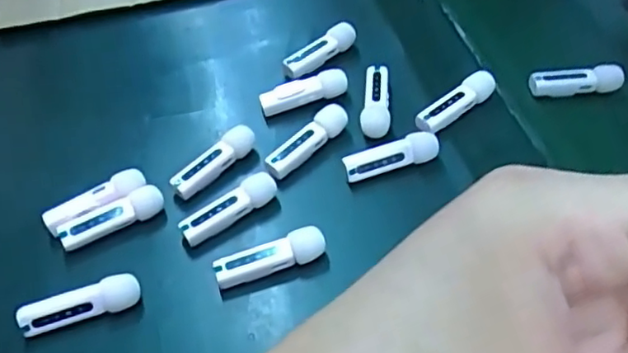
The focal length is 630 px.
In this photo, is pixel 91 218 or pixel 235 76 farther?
pixel 235 76

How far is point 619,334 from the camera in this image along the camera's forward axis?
12.9 cm

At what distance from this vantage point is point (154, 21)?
0.538 m

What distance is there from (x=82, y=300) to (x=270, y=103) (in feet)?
0.601

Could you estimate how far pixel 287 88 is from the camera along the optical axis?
0.446 m

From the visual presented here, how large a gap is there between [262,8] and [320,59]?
0.103m

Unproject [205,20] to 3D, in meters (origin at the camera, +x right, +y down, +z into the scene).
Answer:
(-0.094, -0.135, 0.543)

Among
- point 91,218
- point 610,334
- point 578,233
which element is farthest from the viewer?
point 91,218

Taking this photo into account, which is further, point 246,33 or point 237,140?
point 246,33

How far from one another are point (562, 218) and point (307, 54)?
0.388 metres

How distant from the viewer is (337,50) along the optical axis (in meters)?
0.485

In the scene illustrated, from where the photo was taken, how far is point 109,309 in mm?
348

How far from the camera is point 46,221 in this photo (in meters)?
0.383

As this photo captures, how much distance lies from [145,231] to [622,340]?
317 mm

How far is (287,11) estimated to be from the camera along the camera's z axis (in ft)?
1.770

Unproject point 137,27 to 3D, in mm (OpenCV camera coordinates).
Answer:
(-150, -127, 535)

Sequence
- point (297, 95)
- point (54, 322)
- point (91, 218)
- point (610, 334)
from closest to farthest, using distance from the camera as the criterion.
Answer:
point (610, 334), point (54, 322), point (91, 218), point (297, 95)

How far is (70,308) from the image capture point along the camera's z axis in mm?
344

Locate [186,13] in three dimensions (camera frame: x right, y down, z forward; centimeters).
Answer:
(-11.1, -14.2, 54.7)

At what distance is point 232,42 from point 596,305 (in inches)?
17.27

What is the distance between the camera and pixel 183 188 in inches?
15.82

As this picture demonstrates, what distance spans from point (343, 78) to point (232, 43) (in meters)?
0.121

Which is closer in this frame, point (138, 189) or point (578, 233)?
point (578, 233)
